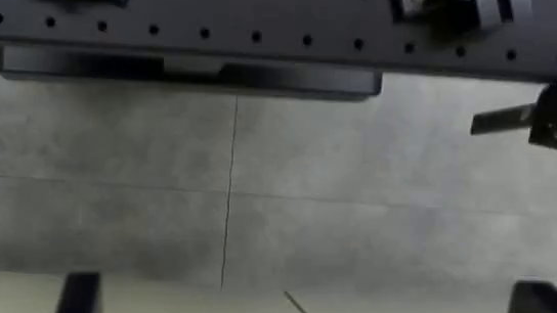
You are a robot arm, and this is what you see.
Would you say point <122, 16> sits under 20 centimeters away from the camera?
No
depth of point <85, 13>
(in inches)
16.1 inches
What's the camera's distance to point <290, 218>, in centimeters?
122.5 centimeters
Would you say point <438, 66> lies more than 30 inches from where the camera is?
No
